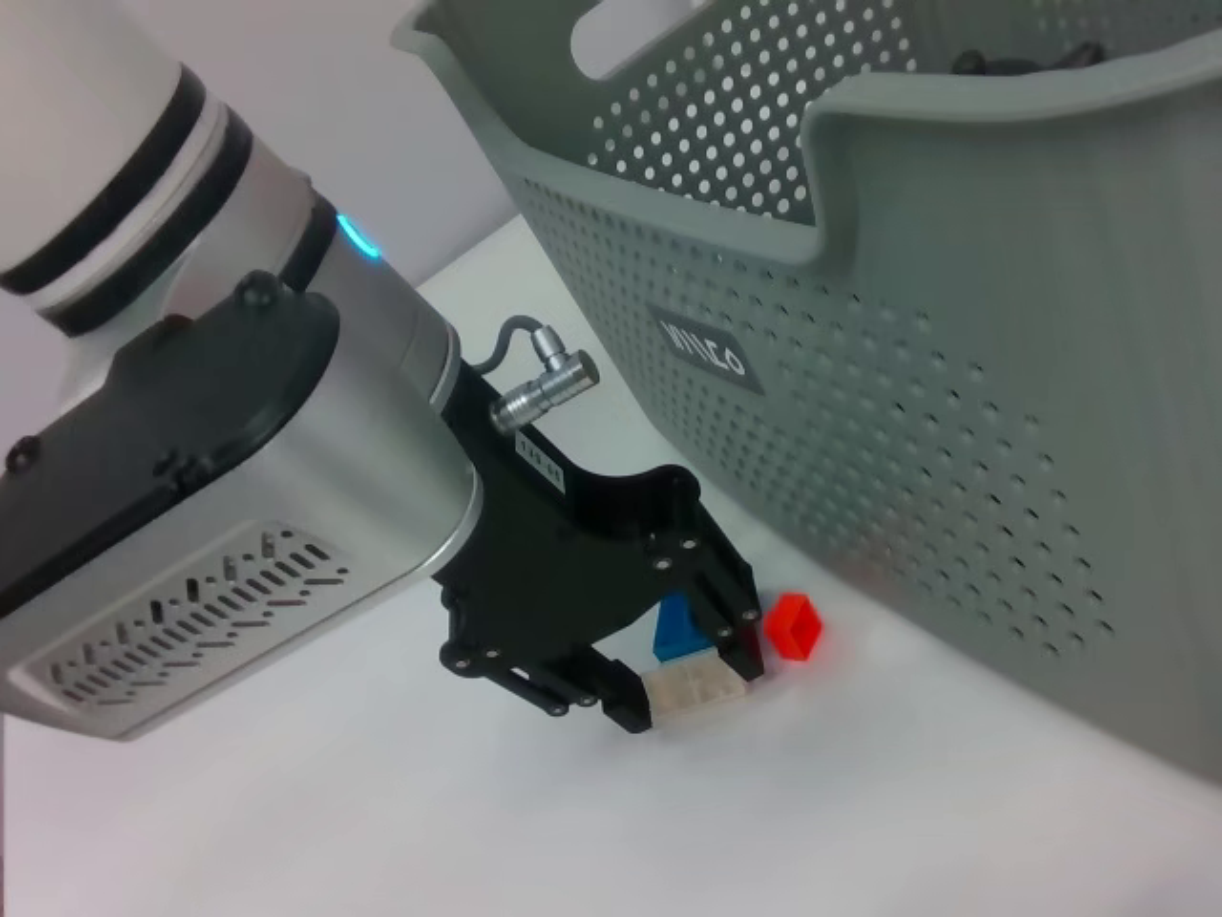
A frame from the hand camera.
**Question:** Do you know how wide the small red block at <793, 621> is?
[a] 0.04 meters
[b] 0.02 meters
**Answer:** b

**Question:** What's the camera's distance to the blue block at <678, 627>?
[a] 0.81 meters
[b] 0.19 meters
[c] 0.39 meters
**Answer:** c

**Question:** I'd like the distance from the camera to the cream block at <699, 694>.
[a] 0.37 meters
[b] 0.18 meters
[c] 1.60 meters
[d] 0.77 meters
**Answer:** a

